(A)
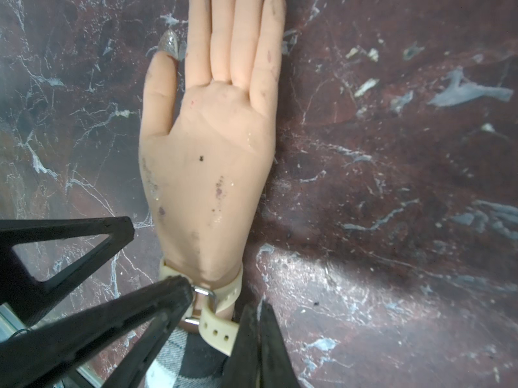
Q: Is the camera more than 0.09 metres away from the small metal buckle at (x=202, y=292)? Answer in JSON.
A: {"result": true}
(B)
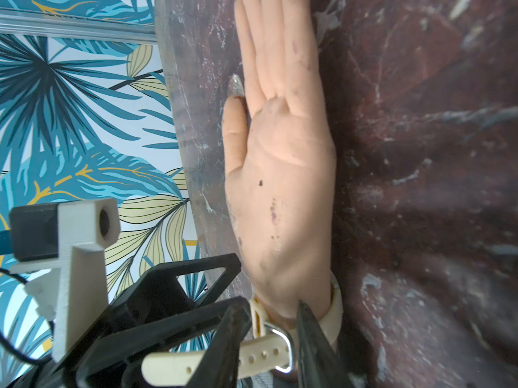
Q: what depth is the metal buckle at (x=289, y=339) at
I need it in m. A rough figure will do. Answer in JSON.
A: {"result_m": 0.10}
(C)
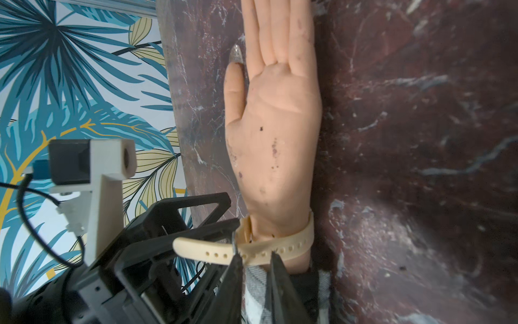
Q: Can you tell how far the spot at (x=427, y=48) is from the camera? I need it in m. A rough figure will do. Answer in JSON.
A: {"result_m": 0.07}
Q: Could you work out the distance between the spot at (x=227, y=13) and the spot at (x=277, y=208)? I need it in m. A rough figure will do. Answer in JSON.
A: {"result_m": 0.20}
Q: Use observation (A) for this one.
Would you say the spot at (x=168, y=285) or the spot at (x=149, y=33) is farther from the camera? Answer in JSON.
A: {"result": "spot at (x=149, y=33)"}
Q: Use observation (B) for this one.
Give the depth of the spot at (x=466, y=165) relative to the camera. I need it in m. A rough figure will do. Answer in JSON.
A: {"result_m": 0.06}
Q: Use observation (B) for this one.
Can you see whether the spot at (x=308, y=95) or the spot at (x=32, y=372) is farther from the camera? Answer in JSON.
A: {"result": "spot at (x=32, y=372)"}
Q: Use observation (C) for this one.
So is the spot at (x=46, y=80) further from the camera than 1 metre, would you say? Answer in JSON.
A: {"result": false}
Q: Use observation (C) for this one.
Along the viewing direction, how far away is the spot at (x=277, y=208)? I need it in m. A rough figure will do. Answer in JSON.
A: {"result_m": 0.11}
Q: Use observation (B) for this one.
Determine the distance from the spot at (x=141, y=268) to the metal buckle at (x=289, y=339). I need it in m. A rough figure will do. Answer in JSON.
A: {"result_m": 0.63}
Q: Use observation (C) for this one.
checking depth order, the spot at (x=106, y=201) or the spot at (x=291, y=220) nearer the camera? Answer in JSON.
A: {"result": "spot at (x=291, y=220)"}
